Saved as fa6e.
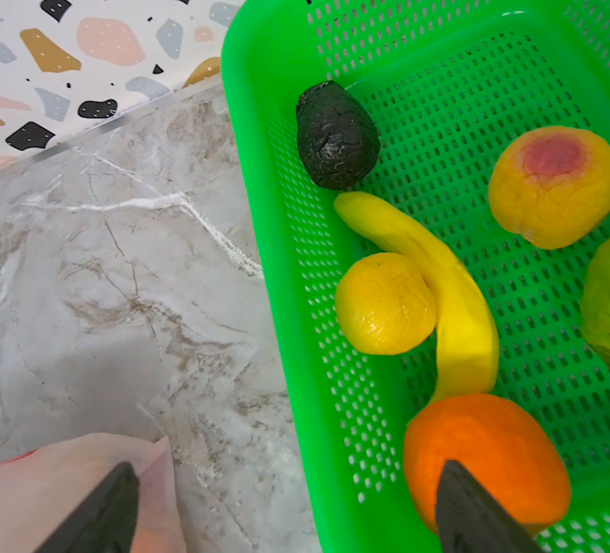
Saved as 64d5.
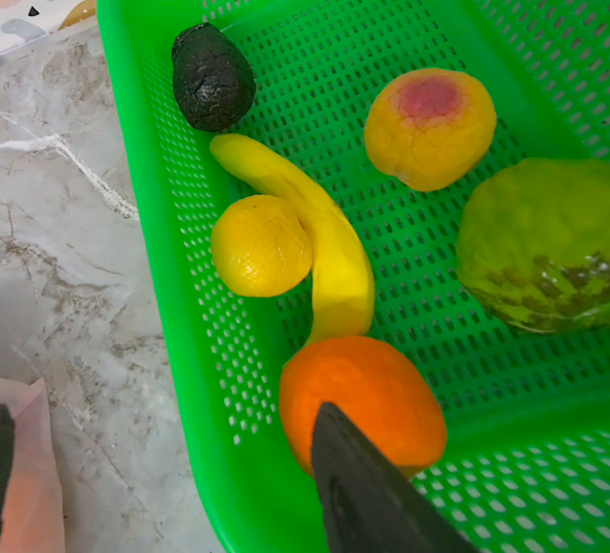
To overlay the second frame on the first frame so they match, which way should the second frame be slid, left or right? right
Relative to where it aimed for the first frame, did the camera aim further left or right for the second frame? right
